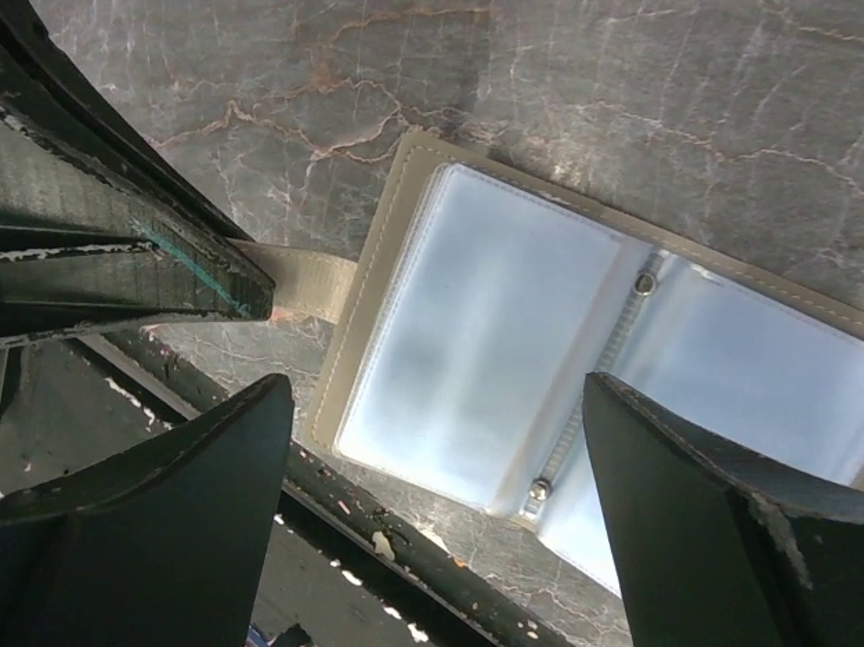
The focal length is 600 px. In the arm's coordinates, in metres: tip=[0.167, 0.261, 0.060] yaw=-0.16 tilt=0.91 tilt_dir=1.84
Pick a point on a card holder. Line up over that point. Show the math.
Card holder: pixel (524, 288)
Where the gripper would land: (487, 367)
Offset right in the picture ≈ 0.009 m
Offset up in the picture ≈ 0.024 m
Picture right, in the arm's axes = (cos(yaw), sin(yaw)) = (cos(-0.16), sin(-0.16)) = (0.987, -0.159)
Picture up, in the arm's axes = (-sin(yaw), cos(yaw)) = (0.159, 0.987)
Move = offset right × picture right + offset up × picture up = 0.009 × (0.987, -0.159) + 0.024 × (0.159, 0.987) = (0.013, 0.022) m
Goal = tip + move = (0.167, 0.261) + (0.013, 0.022) = (0.180, 0.283) m
Distance to move = √(0.013² + 0.022²) = 0.026 m
Already lined up (within 0.02 m)? 0.026 ≥ 0.02, so no
